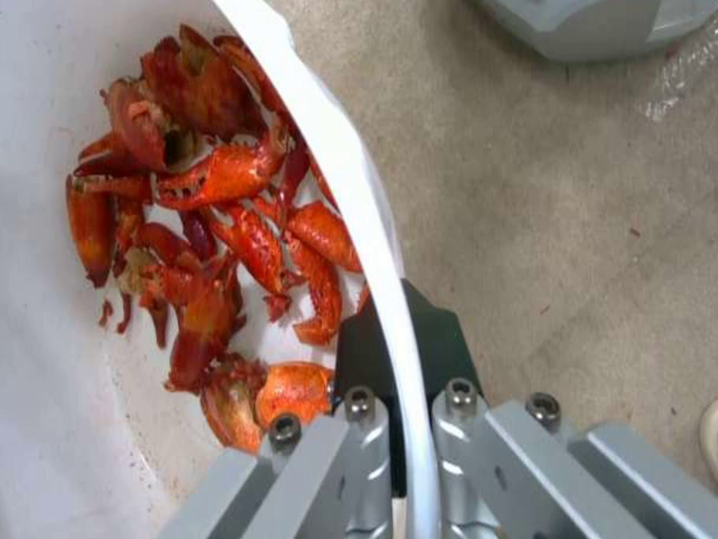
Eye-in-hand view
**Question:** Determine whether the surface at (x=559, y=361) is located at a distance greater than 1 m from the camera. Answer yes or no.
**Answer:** No.

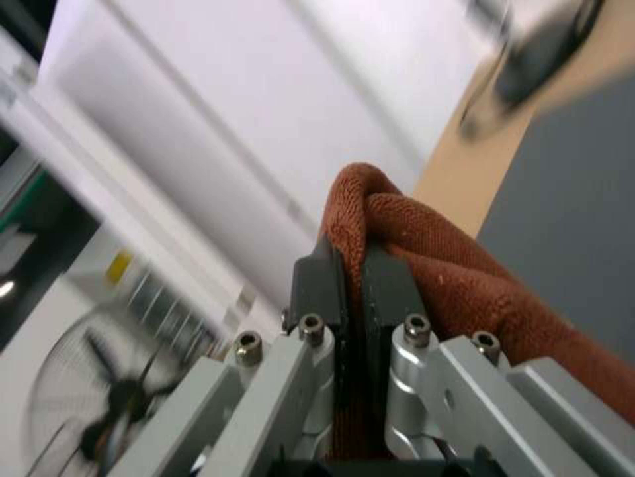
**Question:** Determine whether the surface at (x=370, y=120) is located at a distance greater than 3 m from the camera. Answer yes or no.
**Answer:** No.

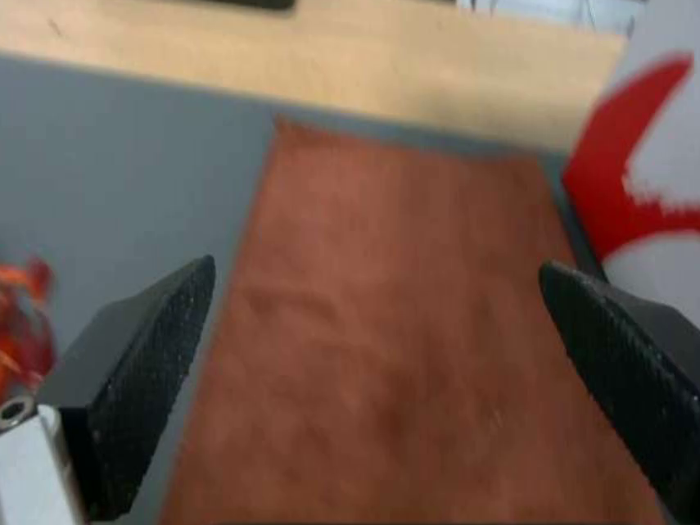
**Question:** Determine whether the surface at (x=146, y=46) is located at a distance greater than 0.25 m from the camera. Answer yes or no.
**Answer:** Yes.

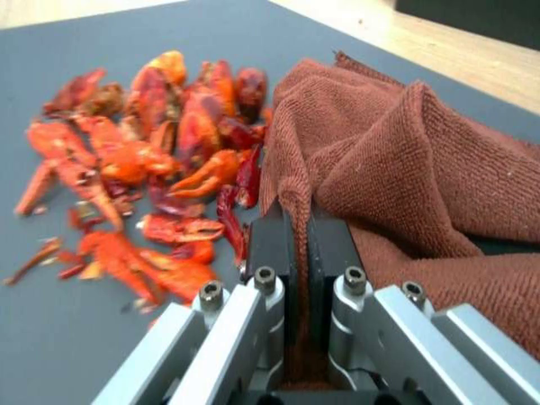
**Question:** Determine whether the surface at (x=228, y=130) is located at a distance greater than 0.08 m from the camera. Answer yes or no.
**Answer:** Yes.

